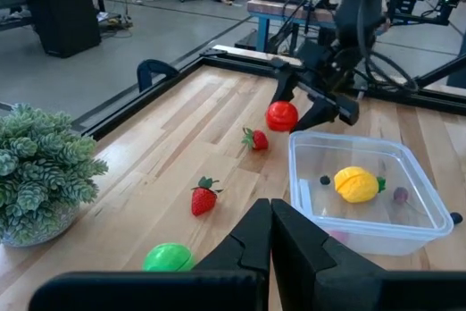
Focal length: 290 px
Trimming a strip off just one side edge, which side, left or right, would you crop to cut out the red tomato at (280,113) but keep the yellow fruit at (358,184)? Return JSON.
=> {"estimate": "left"}
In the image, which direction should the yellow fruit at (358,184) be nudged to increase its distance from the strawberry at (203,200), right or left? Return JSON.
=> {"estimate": "right"}
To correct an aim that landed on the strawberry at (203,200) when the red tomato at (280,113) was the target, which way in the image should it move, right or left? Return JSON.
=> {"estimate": "right"}
